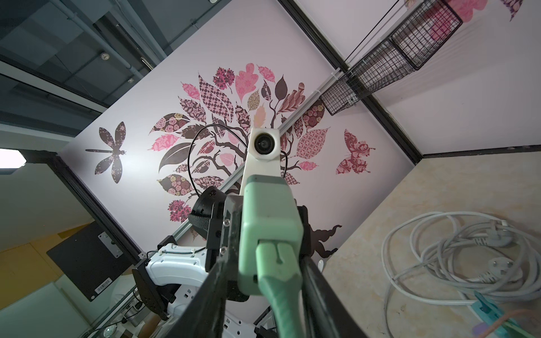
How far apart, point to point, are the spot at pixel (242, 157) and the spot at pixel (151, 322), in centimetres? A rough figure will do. 72
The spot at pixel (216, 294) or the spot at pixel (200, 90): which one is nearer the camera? spot at pixel (216, 294)
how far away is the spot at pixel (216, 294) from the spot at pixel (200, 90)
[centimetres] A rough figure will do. 76
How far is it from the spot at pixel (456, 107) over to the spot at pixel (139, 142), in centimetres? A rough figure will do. 105
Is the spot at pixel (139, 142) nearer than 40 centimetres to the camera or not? no
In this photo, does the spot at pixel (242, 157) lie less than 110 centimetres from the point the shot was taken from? yes
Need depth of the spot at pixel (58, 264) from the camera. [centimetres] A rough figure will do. 68
